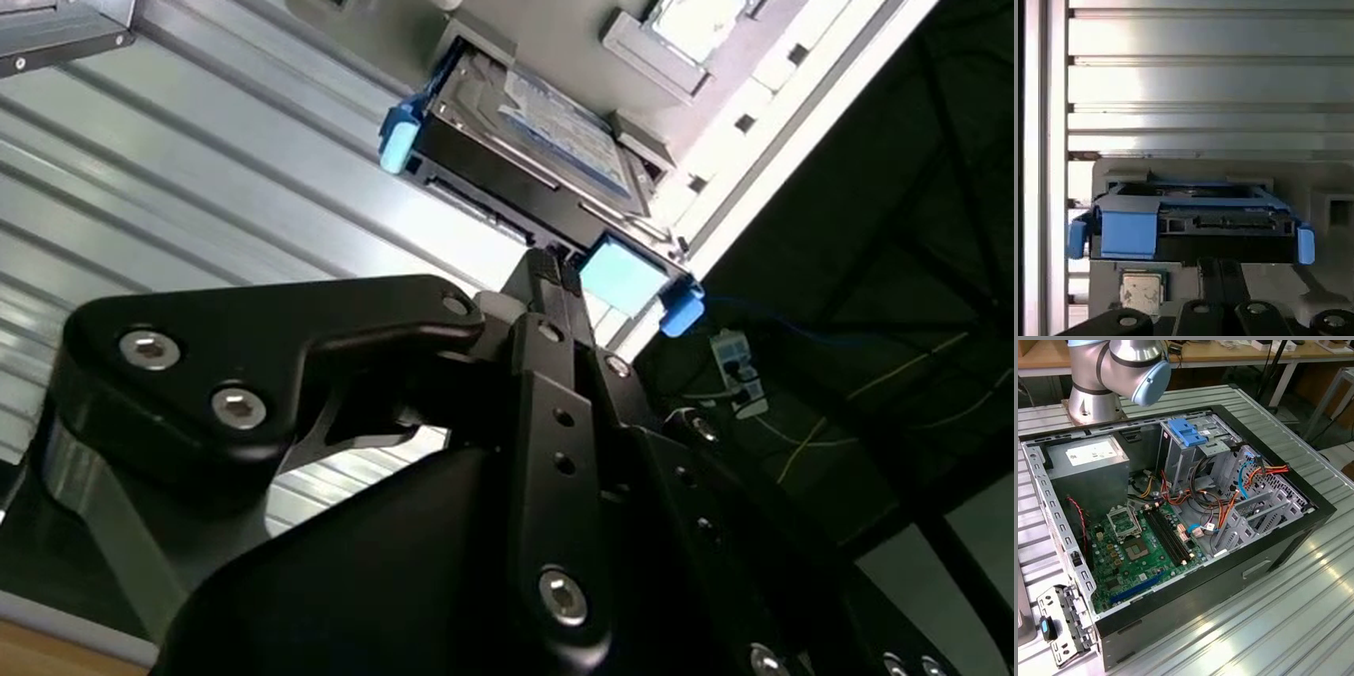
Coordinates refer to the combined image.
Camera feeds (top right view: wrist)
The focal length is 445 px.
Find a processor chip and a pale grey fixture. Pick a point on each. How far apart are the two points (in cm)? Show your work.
Processor chip: at (1142, 290), depth ≈ 34.4 cm
Pale grey fixture: at (1336, 178), depth ≈ 36.6 cm
Difference across the image ≈ 17.9 cm
Depth difference = 36.6 − 34.4 = 2.2 cm
Straight-line distance = √(difference across the image² + depth difference²) = √(17.9² + 2.2²) = 18.0 cm
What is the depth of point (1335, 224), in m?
0.344
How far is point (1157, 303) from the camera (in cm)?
34.4
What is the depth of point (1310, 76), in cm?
37.2
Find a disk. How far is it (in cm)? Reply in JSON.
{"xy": [1191, 221], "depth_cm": 21.4}
